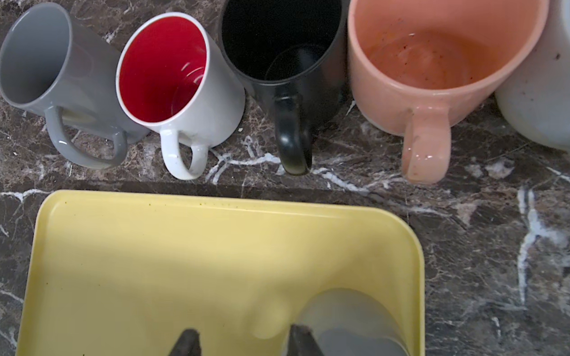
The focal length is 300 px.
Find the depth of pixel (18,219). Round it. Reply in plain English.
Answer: The distance from the camera to pixel (18,219) comes out to 33 centimetres.
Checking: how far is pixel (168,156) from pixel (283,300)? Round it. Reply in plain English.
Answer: The Euclidean distance from pixel (168,156) to pixel (283,300) measures 14 centimetres.
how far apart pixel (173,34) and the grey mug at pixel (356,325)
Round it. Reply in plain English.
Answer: The vector from pixel (173,34) to the grey mug at pixel (356,325) has a length of 24 centimetres.
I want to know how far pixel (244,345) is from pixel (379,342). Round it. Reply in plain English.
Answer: The straight-line distance between pixel (244,345) and pixel (379,342) is 13 centimetres.
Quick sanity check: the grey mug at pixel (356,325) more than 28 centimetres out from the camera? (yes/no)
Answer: No
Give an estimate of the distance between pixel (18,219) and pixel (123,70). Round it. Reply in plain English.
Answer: The vector from pixel (18,219) to pixel (123,70) has a length of 26 centimetres.
